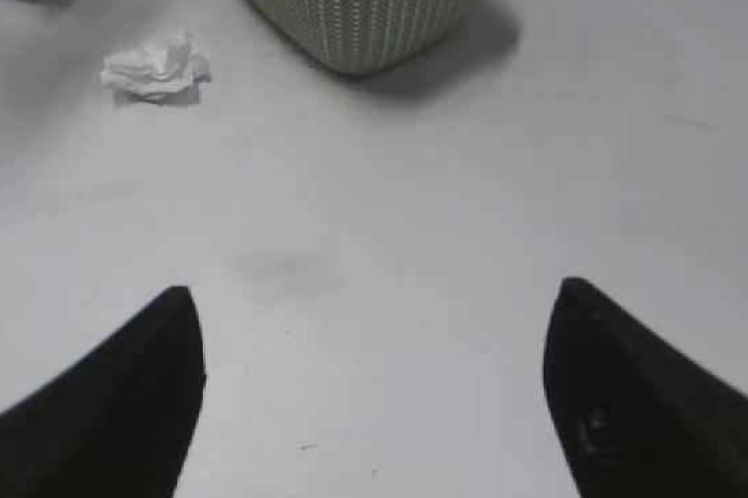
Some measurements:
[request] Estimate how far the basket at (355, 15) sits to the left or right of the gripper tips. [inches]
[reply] 0.3 to the left
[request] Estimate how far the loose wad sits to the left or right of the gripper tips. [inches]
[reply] 5.5 to the left
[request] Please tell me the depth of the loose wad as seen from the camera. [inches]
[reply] 16.9
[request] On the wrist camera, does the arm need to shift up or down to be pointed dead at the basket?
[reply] up
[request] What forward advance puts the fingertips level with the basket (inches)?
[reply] 11.6
